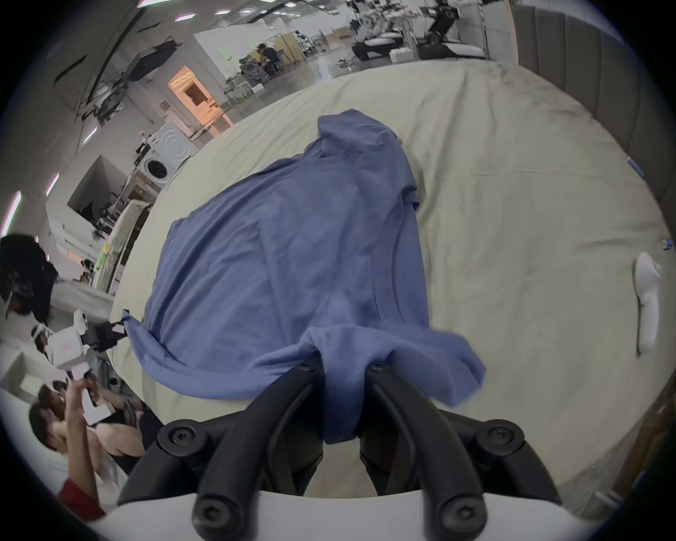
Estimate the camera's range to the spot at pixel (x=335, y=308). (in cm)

19.2 cm.

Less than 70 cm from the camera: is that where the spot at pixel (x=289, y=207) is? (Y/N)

Y.

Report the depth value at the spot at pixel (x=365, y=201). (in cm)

24.0 cm.

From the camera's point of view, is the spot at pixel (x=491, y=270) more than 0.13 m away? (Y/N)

Y.

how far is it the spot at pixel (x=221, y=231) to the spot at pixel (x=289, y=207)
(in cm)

15.6 cm.

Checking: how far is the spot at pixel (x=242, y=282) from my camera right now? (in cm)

26.4 cm.

